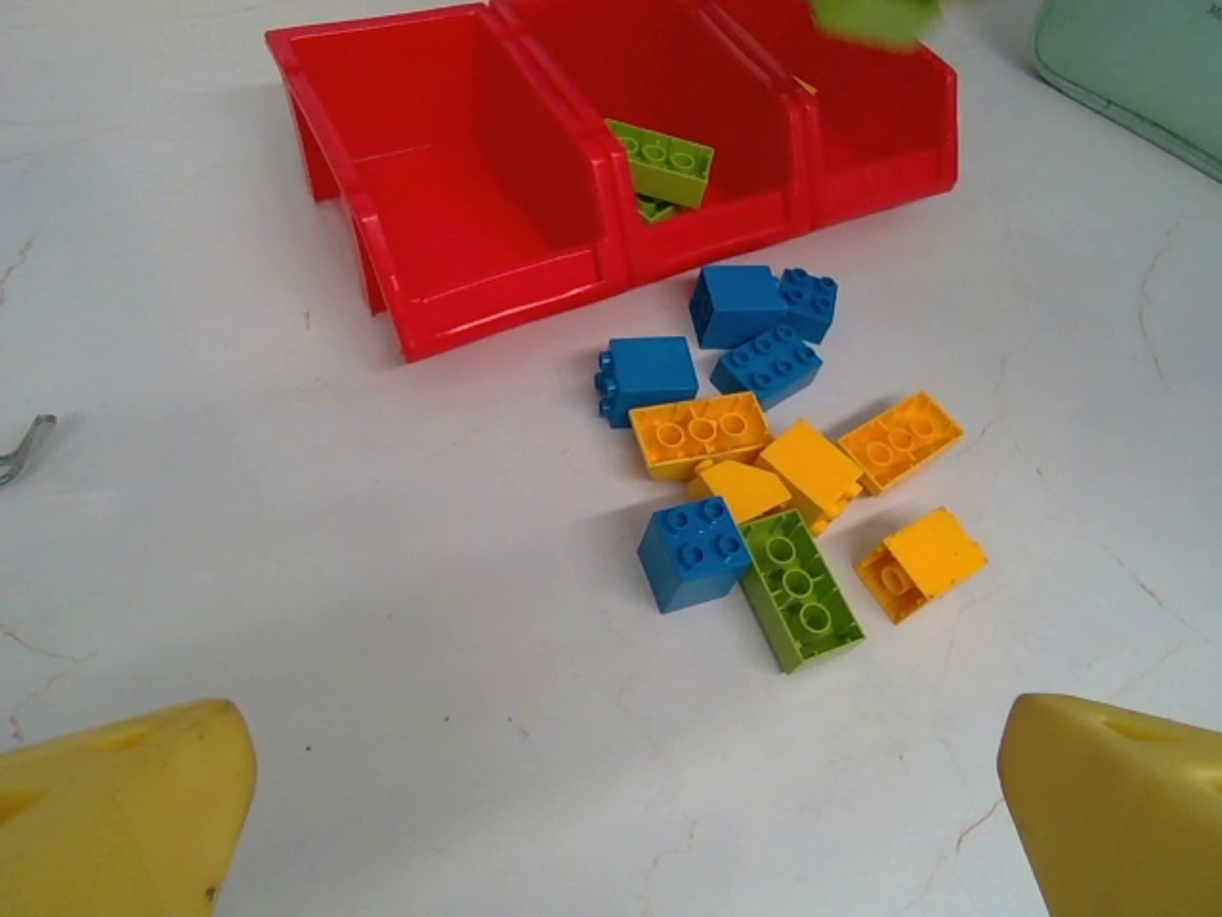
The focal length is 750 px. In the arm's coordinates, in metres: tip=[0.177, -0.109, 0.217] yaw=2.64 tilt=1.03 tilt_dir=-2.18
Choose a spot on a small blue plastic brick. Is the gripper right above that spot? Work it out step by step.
Small blue plastic brick: pixel (694, 554)
Where the gripper would land: (531, 867)
Error right in the image ≈ 0.056 m
Error up in the image ≈ 0.107 m
Image right, in the arm's axes = (cos(yaw), sin(yaw)) = (cos(2.64), sin(2.64)) = (-0.877, 0.481)
Image up, in the arm's axes = (-sin(yaw), cos(yaw)) = (-0.481, -0.877)
Move = error right · image right + error up · image up = 0.056 · (-0.877, 0.481) + 0.107 · (-0.481, -0.877) = (-0.101, -0.067) m
Target = tip + move = (0.177, -0.109) + (-0.101, -0.067) = (0.076, -0.176) m
Distance to move = √((-0.101)² + (-0.067)²) = 0.121 m
Lined up (within 0.02 m)? 0.121 ≥ 0.02, so no
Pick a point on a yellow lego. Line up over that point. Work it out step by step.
Yellow lego: pixel (913, 430)
Where the gripper would land: (531, 867)
Error right in the image ≈ 0.176 m
Error up in the image ≈ 0.188 m
Image right, in the arm's axes = (cos(yaw), sin(yaw)) = (cos(2.64), sin(2.64)) = (-0.877, 0.481)
Image up, in the arm's axes = (-sin(yaw), cos(yaw)) = (-0.481, -0.877)
Move = error right · image right + error up · image up = 0.176 · (-0.877, 0.481) + 0.188 · (-0.481, -0.877) = (-0.245, -0.080) m
Target = tip + move = (0.177, -0.109) + (-0.245, -0.080) = (-0.068, -0.189) m
Distance to move = √((-0.245)² + (-0.080)²) = 0.258 m
Lined up before moving (within 0.02 m)? 0.258 ≥ 0.02, so no
